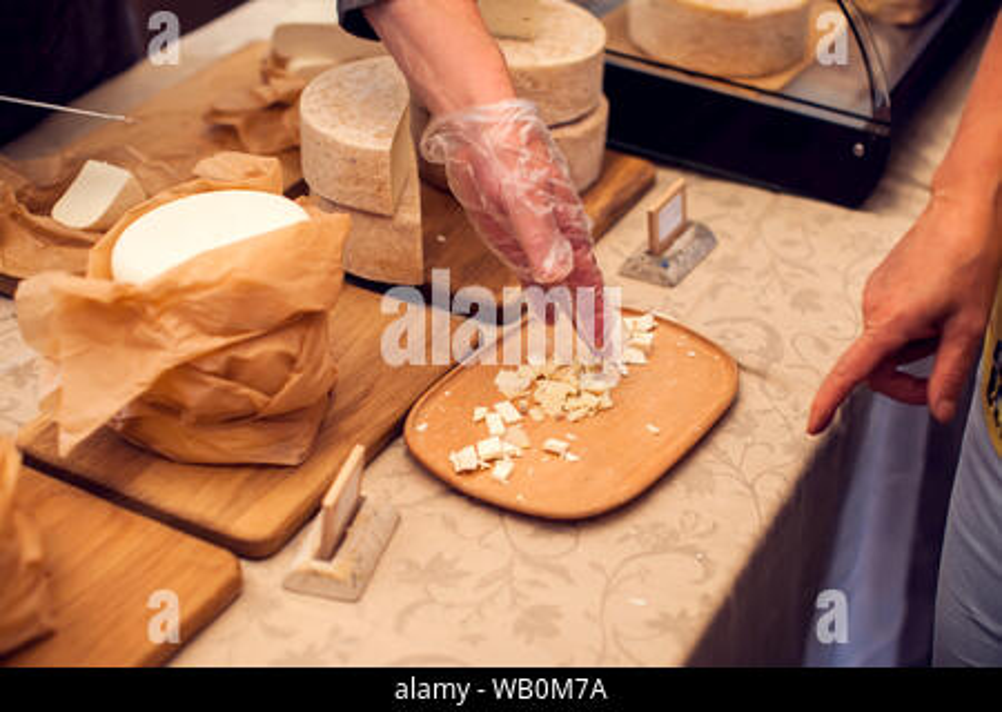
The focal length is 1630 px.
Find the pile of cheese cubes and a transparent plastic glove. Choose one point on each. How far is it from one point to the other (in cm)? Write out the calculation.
Pile of cheese cubes: pixel (548, 401), depth ~ 112.2 cm
Transparent plastic glove: pixel (519, 196), depth ~ 108.3 cm
Difference across the image ~ 13.8 cm
Depth difference = 112.2 - 108.3 = 3.9 cm
Straight-line distance = sqrt(difference across the image**2 + depth difference**2) = sqrt(13.8**2 + 3.9**2) = 14.3 cm
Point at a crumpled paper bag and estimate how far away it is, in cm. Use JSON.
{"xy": [199, 337], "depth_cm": 99.1}
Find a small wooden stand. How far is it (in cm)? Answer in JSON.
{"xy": [344, 539], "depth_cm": 102.7}
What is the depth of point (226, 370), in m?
1.010
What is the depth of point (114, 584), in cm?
98.5
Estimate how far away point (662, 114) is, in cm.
141.0
